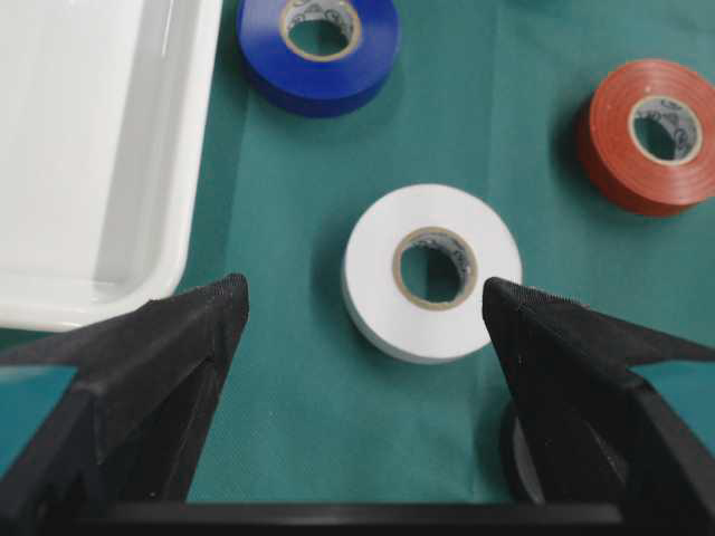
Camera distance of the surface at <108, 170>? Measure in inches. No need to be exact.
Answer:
12
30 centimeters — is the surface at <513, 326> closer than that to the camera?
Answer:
yes
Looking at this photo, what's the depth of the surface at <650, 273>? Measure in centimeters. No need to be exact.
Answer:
33
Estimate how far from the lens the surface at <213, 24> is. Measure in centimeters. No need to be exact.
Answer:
29
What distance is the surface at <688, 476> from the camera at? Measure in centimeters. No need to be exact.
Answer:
8
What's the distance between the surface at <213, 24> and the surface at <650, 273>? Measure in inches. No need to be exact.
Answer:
9
